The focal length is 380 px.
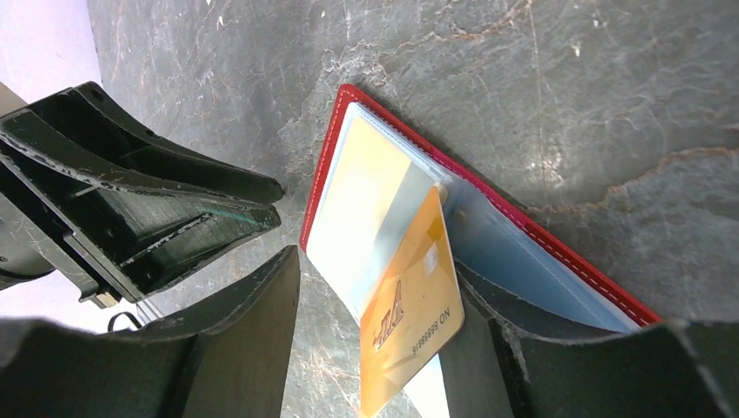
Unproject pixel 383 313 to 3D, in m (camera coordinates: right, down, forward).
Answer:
(0.006, 0.040, 0.145)

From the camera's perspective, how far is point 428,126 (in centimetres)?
14.7

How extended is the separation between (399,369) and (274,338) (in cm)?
3.9

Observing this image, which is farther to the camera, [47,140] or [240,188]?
[240,188]

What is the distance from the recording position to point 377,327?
0.144m

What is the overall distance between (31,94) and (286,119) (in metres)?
0.680

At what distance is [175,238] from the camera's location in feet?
0.639

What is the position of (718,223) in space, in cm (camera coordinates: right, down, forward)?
(8.4, 0.3, 8.9)

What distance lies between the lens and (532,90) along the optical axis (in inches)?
4.56

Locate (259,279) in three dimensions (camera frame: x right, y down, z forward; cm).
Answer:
(-3.0, 2.0, 10.5)

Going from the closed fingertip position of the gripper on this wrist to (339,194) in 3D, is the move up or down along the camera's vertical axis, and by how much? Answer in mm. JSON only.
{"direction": "up", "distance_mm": 24}

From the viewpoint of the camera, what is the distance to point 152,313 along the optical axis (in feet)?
1.912

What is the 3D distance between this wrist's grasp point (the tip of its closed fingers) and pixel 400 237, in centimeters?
1.7

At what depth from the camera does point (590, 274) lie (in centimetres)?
11.1

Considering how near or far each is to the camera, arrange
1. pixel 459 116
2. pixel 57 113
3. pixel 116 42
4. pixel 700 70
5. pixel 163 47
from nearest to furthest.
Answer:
pixel 700 70, pixel 459 116, pixel 57 113, pixel 163 47, pixel 116 42

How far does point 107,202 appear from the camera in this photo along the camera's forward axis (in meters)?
0.179

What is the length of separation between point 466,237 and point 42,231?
0.184 metres

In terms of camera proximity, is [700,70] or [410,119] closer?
[700,70]

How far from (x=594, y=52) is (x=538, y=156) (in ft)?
0.104

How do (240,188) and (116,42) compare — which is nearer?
(240,188)

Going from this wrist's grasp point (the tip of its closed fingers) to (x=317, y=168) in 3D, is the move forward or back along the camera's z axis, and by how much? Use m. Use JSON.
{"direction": "forward", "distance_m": 0.054}

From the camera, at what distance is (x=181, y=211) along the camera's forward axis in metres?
0.188

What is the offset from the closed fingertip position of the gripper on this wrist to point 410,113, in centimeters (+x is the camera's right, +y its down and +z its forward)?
(1.9, -5.6, 0.3)

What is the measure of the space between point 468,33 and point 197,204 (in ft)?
0.474

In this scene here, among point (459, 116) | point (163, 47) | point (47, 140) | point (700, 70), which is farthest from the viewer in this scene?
point (163, 47)

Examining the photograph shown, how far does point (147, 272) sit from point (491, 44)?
0.629ft

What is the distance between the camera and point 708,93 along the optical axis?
87 millimetres
